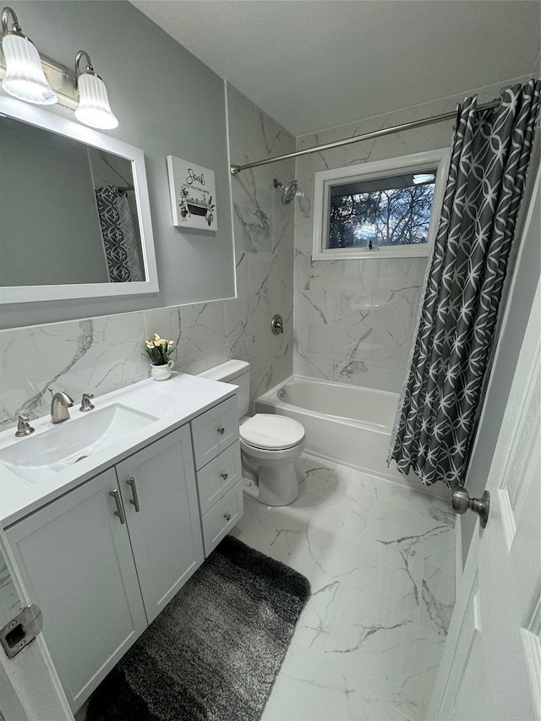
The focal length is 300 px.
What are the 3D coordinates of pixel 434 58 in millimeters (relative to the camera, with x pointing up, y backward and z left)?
(1613, -1590, -875)

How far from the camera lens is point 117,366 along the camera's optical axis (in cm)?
139

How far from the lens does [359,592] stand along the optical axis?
4.49 ft

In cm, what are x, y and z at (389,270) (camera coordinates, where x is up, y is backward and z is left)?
(71, -235, -94)

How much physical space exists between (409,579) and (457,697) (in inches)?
36.6

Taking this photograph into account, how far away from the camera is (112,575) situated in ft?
3.08

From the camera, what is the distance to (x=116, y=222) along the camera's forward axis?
1.33 m

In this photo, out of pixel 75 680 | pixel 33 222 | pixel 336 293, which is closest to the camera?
pixel 75 680

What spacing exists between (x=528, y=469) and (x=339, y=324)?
90.8 inches

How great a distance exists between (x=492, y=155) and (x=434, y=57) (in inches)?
30.0

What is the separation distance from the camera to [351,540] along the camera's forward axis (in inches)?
64.0

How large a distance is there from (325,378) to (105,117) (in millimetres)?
2358

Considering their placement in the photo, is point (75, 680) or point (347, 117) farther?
point (347, 117)

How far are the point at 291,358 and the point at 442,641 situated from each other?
7.04ft

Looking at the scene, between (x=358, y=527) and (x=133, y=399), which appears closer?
(x=133, y=399)

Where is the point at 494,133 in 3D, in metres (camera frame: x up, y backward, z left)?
(0.99, -1.30, -0.98)

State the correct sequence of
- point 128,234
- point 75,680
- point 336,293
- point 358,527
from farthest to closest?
point 336,293, point 358,527, point 128,234, point 75,680

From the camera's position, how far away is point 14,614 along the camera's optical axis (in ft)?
1.25

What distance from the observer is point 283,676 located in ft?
3.60

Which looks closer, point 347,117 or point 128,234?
point 128,234

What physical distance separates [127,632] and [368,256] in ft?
8.44

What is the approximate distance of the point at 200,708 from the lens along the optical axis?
1014 millimetres

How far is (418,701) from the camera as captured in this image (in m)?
1.02
